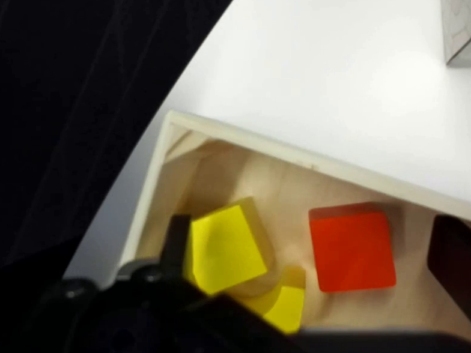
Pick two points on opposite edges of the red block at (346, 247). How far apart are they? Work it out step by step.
Real span: about 2.9 cm
Endpoints: (313, 251), (392, 243)
Span in pixels = sqrt((392 - 313)^2 + (251 - 243)^2) = 79 px
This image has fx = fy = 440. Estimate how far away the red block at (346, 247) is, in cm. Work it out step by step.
Depth = focal length * real span / span in pixels = 440 * 2.9 / 79 = 16.2 cm
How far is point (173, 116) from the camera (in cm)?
14.2
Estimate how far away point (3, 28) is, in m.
1.078
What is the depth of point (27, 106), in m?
1.078
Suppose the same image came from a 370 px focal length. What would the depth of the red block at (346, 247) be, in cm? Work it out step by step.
Depth = focal length * real span / span in pixels = 370 * 2.9 / 79 = 13.6 cm
